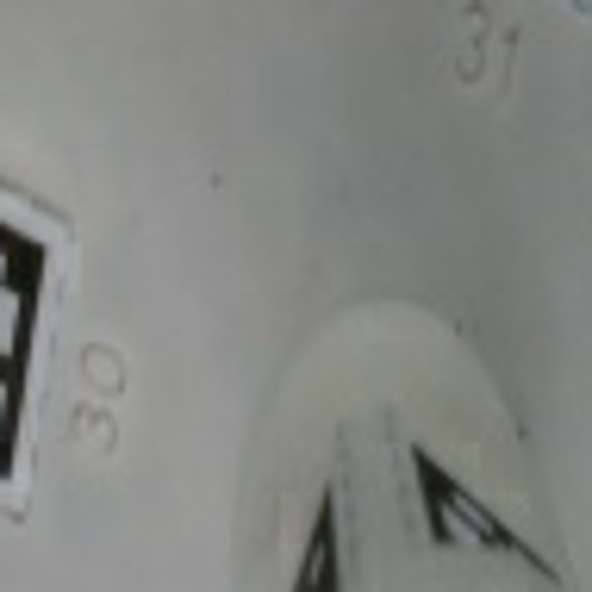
- sensor-to-spot at x=202, y=395 distance: 14 cm
- the spot at x=339, y=470 distance from viewpoint: 11 cm
- distance the spot at x=364, y=59 to the spot at x=339, y=470: 4 cm
- line length the spot at x=121, y=551 to the spot at x=202, y=395: 2 cm
